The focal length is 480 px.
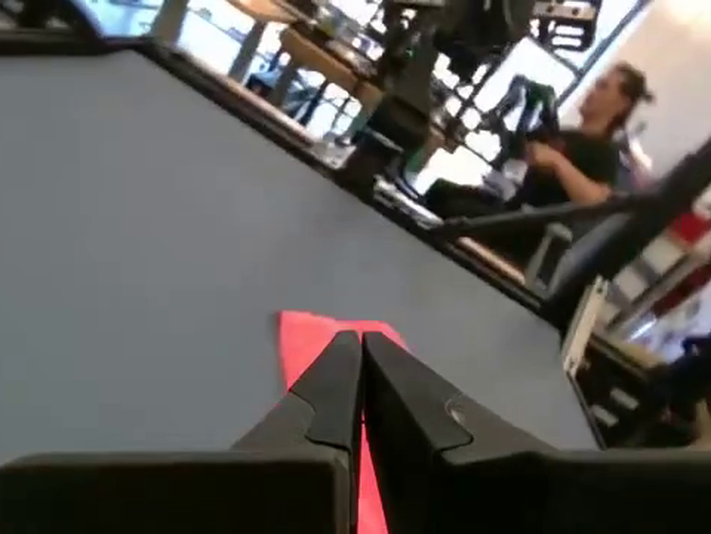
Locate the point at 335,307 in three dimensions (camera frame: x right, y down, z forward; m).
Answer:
(-0.020, 0.039, 0.464)

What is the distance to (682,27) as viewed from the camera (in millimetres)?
2394

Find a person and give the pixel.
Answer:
(594, 150)

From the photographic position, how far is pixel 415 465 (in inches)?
2.66

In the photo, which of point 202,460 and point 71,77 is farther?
point 71,77

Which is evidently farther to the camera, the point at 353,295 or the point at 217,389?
the point at 353,295

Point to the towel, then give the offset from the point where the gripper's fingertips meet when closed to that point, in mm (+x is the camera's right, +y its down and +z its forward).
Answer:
(314,334), offset (-36, 37, 294)

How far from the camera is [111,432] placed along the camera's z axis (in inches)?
9.33

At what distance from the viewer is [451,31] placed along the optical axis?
43.3cm

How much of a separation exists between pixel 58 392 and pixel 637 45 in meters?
2.916

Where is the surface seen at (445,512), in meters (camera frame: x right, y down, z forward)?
(0.011, 0.029, 0.057)

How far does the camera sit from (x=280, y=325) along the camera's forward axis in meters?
0.392

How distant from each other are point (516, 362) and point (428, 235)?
0.246 m

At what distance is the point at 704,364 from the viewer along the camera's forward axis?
25.08 inches

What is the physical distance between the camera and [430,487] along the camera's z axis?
0.062 metres

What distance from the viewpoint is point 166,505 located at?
0.115 feet

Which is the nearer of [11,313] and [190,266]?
[11,313]

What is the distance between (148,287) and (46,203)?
10.8 centimetres

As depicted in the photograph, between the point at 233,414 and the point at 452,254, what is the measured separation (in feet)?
1.772
